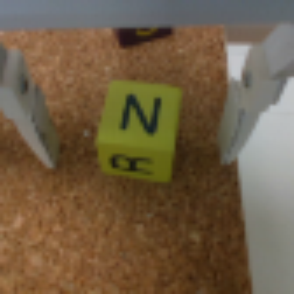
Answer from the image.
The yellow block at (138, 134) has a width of 0.031 m.
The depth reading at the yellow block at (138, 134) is 0.159 m.
